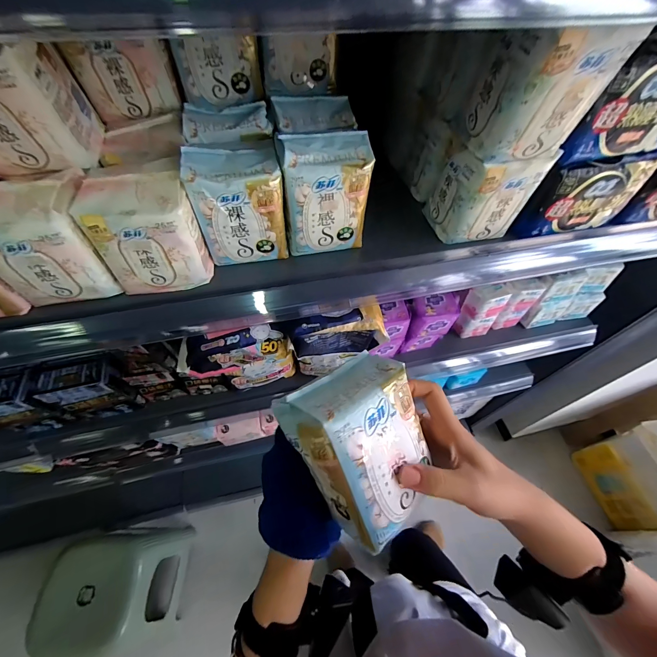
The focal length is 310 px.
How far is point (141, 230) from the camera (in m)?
0.30
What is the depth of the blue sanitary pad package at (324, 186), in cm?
36.6
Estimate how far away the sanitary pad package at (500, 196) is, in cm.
39.2
